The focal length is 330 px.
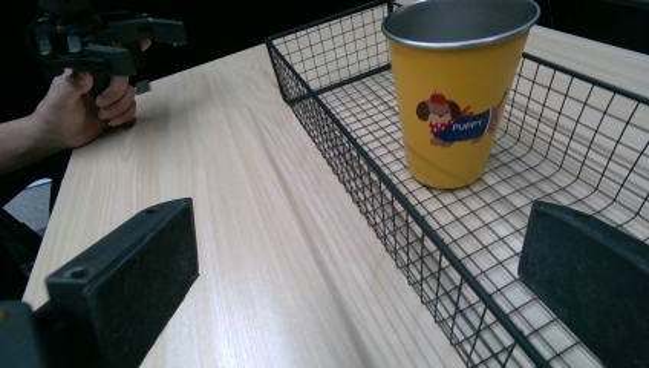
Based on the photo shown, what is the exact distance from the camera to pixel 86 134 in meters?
0.397

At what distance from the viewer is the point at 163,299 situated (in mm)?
75

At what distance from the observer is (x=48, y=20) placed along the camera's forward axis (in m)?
0.325

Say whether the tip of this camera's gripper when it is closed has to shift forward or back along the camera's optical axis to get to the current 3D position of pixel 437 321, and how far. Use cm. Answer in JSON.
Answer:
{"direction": "forward", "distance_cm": 6.7}

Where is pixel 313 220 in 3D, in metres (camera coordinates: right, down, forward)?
(-0.008, 0.026, 0.252)

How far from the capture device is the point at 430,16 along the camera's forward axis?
0.228m

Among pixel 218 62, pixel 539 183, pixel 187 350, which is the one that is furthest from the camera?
pixel 218 62

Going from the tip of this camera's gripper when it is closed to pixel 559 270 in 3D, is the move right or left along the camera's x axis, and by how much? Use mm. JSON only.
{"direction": "right", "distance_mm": 43}

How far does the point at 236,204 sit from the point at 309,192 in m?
0.064

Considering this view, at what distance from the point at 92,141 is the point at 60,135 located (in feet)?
0.123

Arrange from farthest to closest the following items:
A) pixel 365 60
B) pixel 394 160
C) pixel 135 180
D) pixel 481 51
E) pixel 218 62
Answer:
pixel 218 62
pixel 365 60
pixel 135 180
pixel 394 160
pixel 481 51

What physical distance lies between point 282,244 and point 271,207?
0.040 meters

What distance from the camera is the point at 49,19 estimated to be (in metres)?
0.325

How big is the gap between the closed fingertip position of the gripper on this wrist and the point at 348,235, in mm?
127

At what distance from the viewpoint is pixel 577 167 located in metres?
0.240

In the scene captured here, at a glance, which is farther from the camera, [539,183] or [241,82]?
[241,82]

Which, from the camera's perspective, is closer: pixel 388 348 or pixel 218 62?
pixel 388 348

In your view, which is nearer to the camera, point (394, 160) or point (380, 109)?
point (394, 160)

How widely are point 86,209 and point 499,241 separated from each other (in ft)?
1.163

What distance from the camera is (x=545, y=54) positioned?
0.361m

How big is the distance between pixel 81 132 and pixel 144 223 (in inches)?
15.94

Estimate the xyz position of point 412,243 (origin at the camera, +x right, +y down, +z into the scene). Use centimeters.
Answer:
(5.9, 3.8, 22.0)

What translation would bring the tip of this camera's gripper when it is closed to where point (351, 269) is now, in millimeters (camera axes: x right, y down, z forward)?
(9, 46, 103)

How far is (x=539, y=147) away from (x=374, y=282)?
176 mm

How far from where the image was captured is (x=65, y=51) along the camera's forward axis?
31.5 centimetres

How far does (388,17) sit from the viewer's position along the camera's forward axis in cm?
21.0

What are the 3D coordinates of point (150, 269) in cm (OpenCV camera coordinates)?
(-3.6, 1.8, 7.0)
